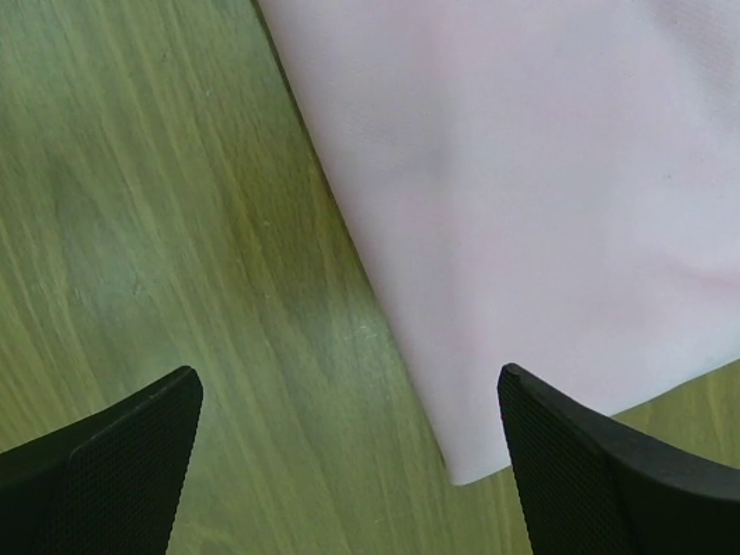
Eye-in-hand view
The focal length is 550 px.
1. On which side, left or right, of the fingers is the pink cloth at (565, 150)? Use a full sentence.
With the gripper as reference, the pink cloth sits to the right.
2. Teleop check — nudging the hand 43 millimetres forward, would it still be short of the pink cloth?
Yes
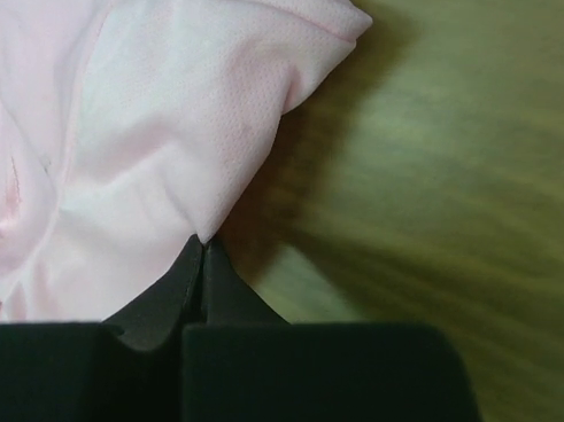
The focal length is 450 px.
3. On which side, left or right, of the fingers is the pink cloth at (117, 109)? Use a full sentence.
With the gripper as reference, the pink cloth sits to the left.
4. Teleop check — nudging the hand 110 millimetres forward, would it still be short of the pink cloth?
No
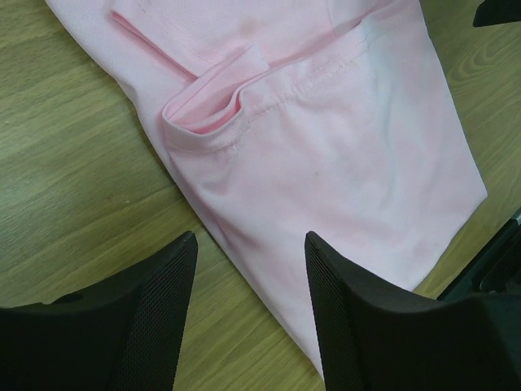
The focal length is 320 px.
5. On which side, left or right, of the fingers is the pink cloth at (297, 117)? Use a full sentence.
With the gripper as reference, the pink cloth sits to the right.
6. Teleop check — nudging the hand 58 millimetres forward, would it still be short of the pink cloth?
Yes
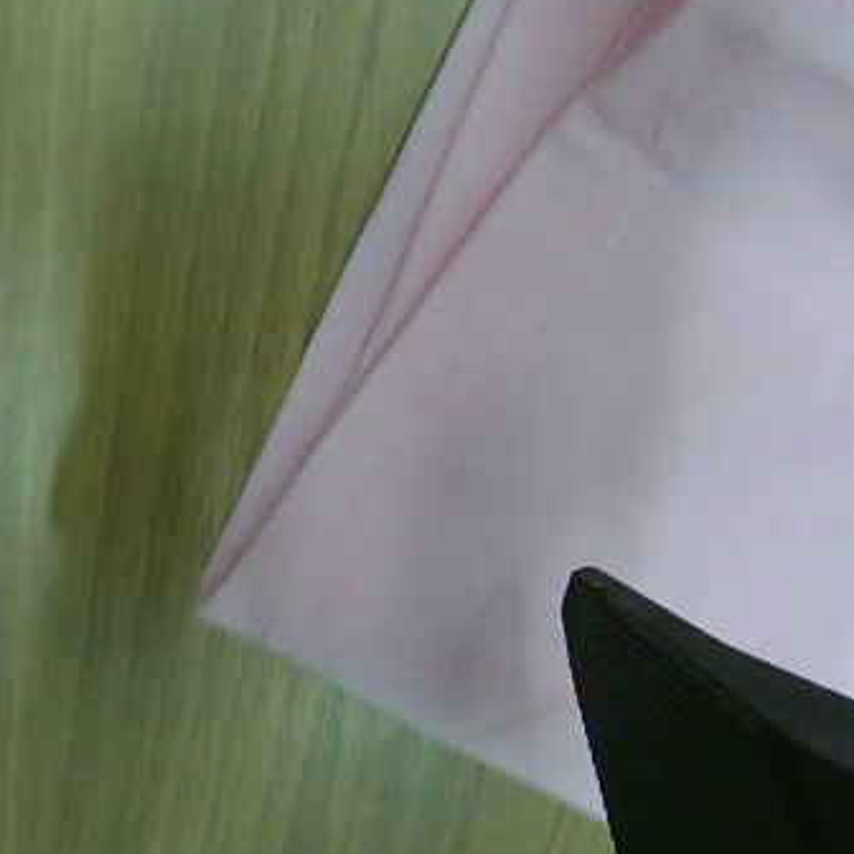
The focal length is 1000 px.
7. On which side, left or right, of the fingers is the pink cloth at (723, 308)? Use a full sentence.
With the gripper as reference, the pink cloth sits to the right.
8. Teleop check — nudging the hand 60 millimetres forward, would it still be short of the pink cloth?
No
